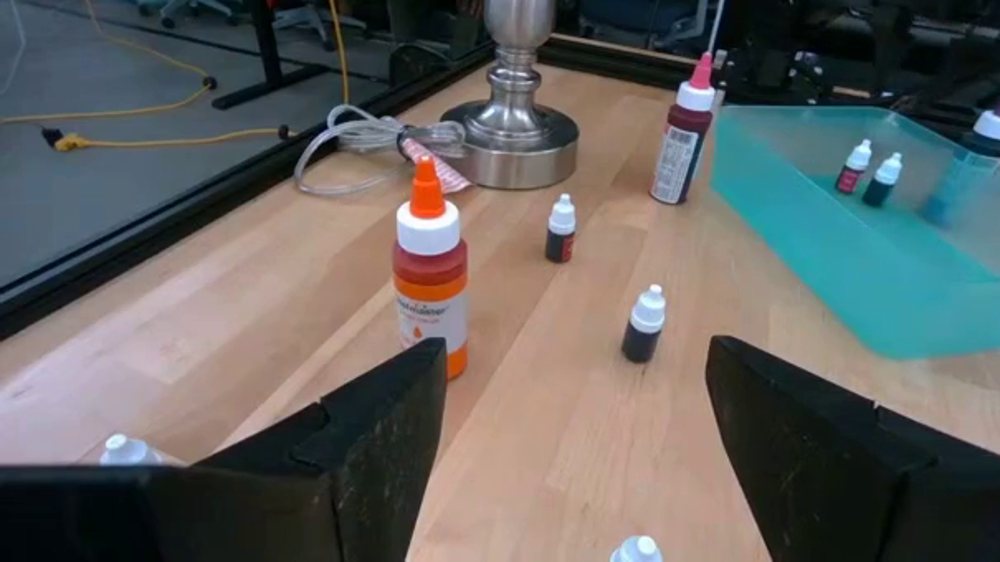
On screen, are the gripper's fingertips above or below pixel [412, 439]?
Above
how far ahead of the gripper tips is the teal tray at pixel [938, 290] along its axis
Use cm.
About 17.0cm
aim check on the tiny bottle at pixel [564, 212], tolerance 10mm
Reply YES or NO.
NO
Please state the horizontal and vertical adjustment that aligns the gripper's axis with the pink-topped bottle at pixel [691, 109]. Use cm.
Right by 10.9cm and up by 3.2cm
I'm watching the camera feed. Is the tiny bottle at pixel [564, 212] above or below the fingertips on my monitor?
Above
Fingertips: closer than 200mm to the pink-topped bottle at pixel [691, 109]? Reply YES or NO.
NO
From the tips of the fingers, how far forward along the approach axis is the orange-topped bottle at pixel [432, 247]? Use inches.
About 5.0in
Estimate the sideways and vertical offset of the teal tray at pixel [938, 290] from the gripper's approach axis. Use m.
Right by 0.208m and down by 0.052m
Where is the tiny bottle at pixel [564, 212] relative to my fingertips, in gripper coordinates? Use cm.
Right by 0.9cm, down by 3.0cm and forward by 25.3cm
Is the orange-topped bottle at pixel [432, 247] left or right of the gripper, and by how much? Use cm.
Left by 5.5cm
